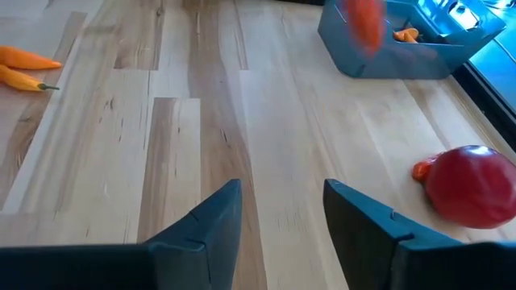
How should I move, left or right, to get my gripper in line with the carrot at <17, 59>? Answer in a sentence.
I'm going with left.
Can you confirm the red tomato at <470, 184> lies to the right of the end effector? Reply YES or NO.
YES
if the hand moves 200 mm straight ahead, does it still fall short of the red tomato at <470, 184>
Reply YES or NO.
NO
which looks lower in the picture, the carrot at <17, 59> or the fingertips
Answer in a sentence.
In the picture, the fingertips appear lower than the carrot at <17, 59>.
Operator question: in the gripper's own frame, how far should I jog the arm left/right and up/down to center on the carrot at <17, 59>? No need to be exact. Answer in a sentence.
To center the carrot at <17, 59> on the tool axis, the gripper moves 235 mm to the left and 47 mm up.
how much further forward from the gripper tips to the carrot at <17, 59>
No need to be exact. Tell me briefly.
154 mm in the pointing direction.
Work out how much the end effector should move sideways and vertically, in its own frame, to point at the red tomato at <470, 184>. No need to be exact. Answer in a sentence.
You'd move 155 mm to the right and 45 mm down.
